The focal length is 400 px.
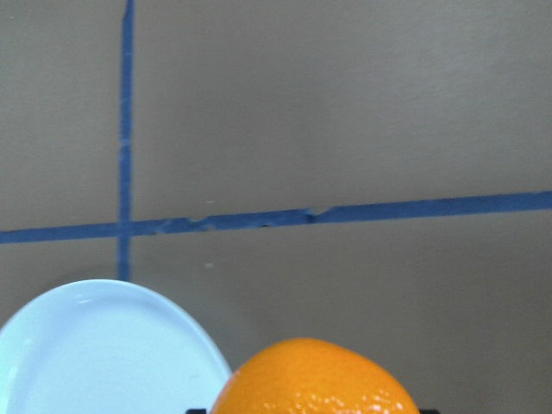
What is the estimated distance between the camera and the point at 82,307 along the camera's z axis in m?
0.259

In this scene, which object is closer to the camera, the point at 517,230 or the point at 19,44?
the point at 517,230

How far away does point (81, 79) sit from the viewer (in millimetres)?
303

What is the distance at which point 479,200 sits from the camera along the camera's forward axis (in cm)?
22.2

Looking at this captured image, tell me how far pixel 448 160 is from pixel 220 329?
0.168m

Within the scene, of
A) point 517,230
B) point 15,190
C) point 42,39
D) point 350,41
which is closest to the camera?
point 517,230

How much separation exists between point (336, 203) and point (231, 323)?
97 mm

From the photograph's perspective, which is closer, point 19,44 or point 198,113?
point 198,113

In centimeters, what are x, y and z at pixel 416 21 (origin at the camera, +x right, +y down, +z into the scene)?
(8.7, -11.5, 24.9)

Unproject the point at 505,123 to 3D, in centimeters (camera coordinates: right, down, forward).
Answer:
(13.0, -4.6, 22.6)

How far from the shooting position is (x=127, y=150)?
28.2 cm

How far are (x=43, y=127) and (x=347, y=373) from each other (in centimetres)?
29.0

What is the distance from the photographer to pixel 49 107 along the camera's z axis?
0.306 metres

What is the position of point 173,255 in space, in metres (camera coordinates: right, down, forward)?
(-0.067, 0.033, 0.259)

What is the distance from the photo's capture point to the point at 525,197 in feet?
0.711

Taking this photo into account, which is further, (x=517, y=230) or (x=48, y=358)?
(x=48, y=358)

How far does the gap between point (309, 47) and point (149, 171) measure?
13.6 centimetres

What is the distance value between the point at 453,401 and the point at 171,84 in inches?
10.34

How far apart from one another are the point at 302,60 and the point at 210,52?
6.7 centimetres

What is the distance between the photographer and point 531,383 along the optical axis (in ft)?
0.659

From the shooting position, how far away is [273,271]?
0.242 meters

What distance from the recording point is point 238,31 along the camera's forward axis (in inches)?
10.94

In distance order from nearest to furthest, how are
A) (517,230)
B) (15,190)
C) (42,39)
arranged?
(517,230)
(15,190)
(42,39)
